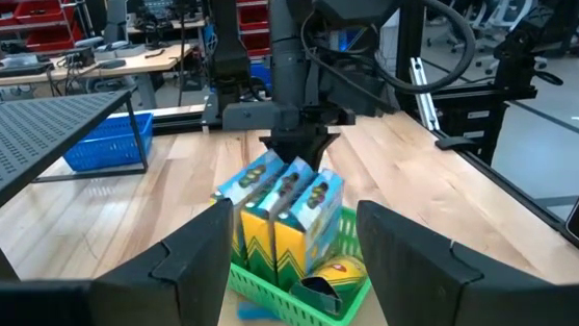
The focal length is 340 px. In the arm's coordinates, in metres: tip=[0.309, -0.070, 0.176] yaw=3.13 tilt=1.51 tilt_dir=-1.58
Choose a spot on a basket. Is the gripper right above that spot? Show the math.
Basket: pixel (321, 324)
Where the gripper would land: below the image
Gap right in the image ≈ 0.014 m
Gap up in the image ≈ 0.081 m
Image right, in the arm's axes = (cos(yaw), sin(yaw)) = (cos(3.13), sin(3.13)) = (-1.000, 0.012)
Image up, in the arm's axes = (-sin(yaw), cos(yaw)) = (-0.012, -1.000)
Move = gap right · image right + gap up · image up = 0.014 · (-1.000, 0.012) + 0.081 · (-0.012, -1.000) = (-0.015, -0.081) m
Goal = tip + move = (0.309, -0.070) + (-0.015, -0.081) = (0.294, -0.151) m
Length of the move = √((-0.015)² + (-0.081)²) = 0.082 m
Lined up (within 0.02 m)? 0.082 ≥ 0.02, so no
